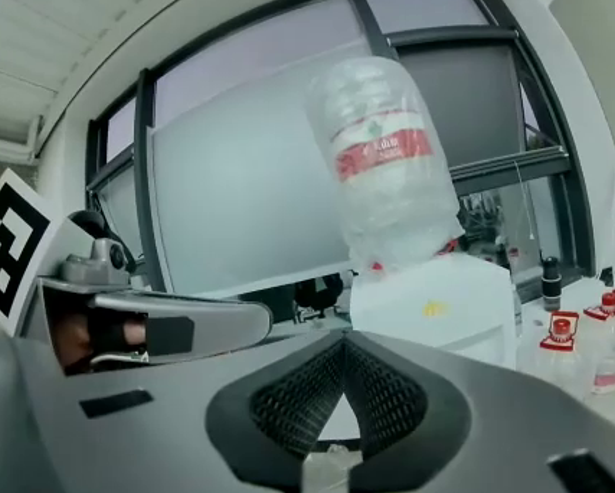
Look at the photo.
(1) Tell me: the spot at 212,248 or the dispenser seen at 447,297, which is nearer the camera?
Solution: dispenser seen at 447,297
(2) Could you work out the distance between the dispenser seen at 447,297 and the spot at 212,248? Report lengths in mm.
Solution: 1255
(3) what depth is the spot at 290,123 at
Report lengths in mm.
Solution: 1063
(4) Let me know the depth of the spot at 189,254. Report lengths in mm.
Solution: 1344
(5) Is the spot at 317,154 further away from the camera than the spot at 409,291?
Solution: yes
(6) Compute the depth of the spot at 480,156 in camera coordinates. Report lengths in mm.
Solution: 853
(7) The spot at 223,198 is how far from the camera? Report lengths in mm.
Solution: 1220
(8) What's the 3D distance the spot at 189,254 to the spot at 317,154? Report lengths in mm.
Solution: 991
